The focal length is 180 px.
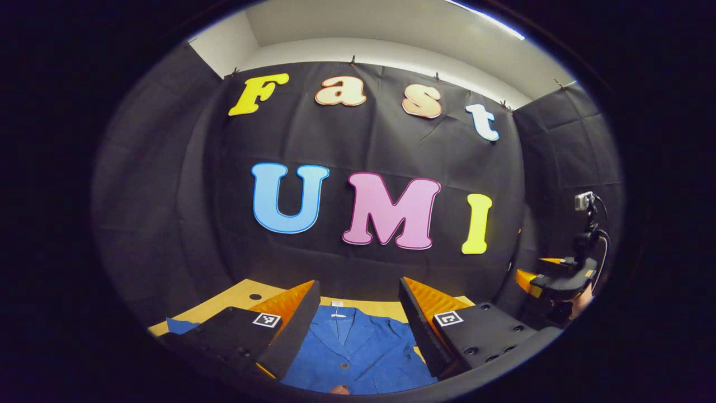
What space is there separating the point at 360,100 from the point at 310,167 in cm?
40.0

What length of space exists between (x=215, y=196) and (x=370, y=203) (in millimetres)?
783

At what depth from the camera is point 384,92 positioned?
65.3 cm

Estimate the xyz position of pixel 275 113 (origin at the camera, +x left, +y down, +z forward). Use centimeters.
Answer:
(39.4, -48.6, 66.6)

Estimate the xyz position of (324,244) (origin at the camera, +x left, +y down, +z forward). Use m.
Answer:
(0.142, 0.177, 0.696)

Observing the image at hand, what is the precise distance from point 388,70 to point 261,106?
66.7 cm

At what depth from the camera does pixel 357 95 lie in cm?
65.5

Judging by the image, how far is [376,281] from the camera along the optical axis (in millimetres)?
706

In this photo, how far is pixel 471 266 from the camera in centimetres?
67.6

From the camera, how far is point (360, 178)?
2.214 ft

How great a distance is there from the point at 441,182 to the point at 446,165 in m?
0.084

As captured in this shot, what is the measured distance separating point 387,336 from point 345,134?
35.19 inches

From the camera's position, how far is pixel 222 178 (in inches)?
27.21

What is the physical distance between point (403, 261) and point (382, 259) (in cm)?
8.9

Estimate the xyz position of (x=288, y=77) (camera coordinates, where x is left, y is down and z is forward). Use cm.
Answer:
(37.6, -76.3, 65.1)

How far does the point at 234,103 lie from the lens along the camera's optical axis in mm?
664

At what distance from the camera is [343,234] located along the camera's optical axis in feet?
2.263

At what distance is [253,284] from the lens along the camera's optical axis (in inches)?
26.85
